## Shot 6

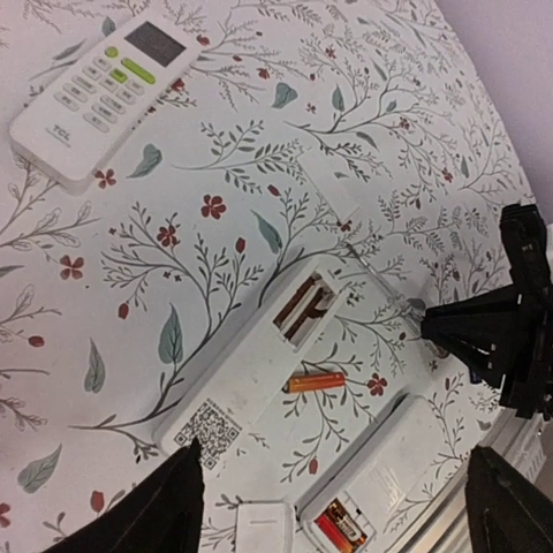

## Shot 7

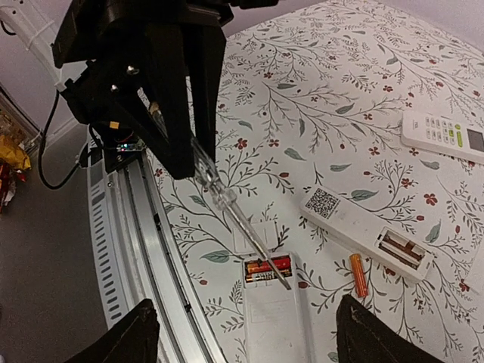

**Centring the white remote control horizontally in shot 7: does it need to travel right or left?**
left

